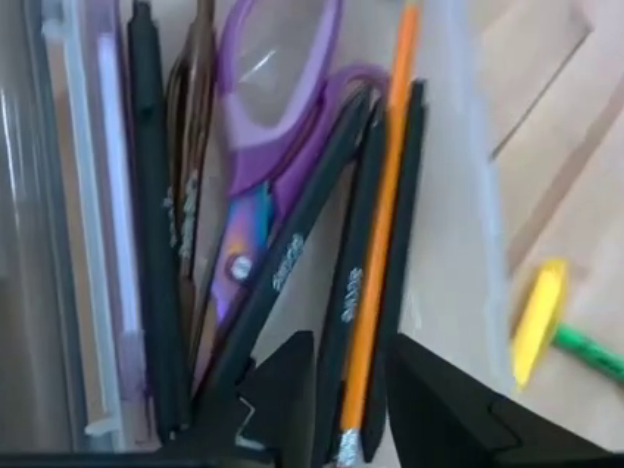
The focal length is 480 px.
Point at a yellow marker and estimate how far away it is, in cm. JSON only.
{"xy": [546, 299], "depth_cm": 21.6}
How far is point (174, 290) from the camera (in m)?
0.14
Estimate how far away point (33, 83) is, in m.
0.14
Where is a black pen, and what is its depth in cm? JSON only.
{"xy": [399, 245], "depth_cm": 18.0}
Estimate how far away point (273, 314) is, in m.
0.17
